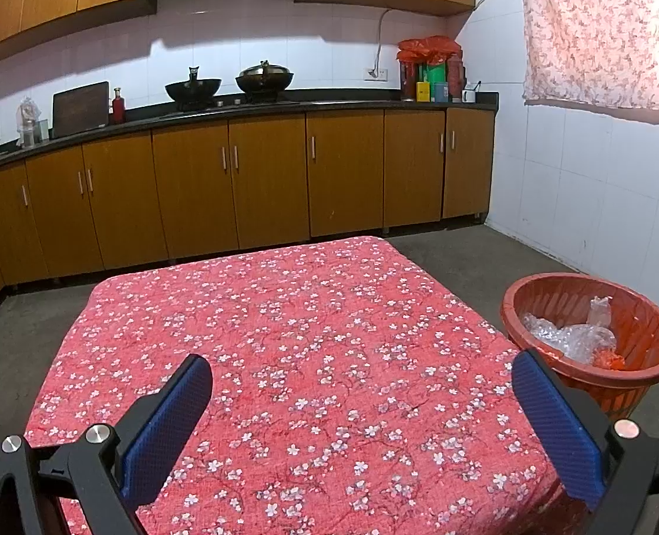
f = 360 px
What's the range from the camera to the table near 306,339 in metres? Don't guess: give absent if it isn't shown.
~0.40 metres.
